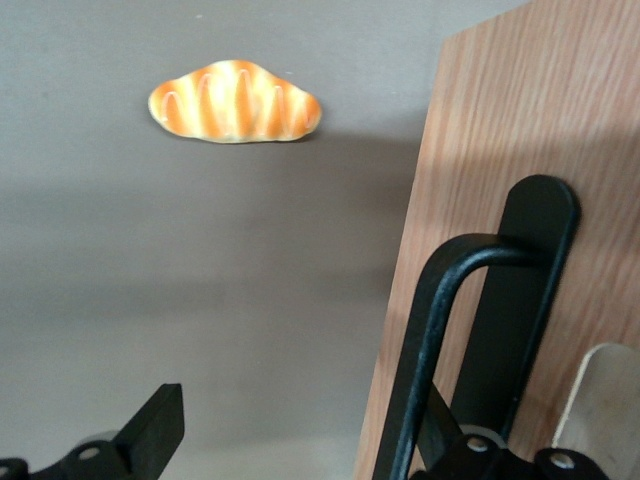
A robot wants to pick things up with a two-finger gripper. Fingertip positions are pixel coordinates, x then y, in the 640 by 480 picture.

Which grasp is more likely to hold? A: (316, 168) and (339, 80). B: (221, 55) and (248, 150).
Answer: B

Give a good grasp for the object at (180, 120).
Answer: [[234, 49], [242, 155]]

